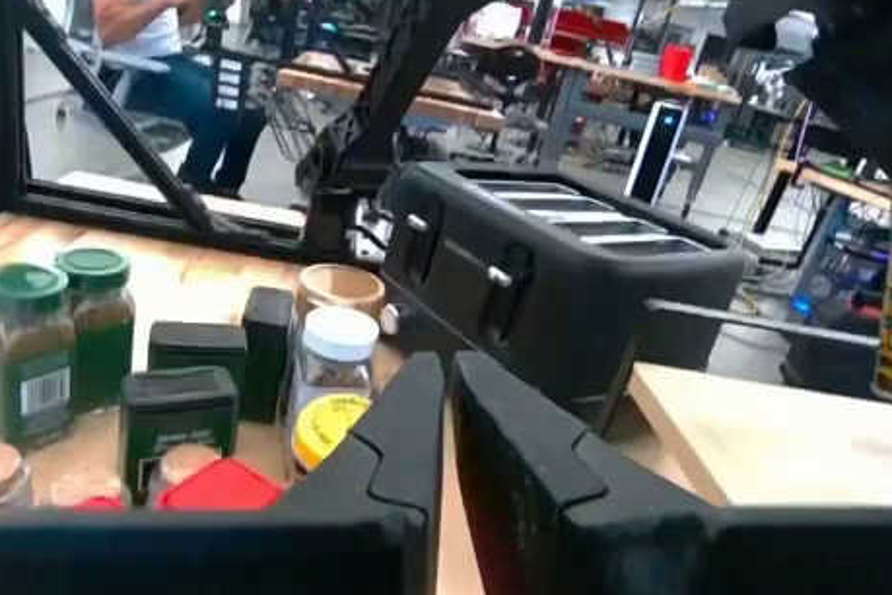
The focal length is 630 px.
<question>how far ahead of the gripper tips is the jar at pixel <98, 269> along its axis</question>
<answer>27 centimetres</answer>
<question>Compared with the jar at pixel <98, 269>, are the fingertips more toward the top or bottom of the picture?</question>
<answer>bottom</answer>
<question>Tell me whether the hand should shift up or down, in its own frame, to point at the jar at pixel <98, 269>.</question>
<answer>down</answer>
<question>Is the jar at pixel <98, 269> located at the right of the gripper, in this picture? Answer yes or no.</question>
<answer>no</answer>
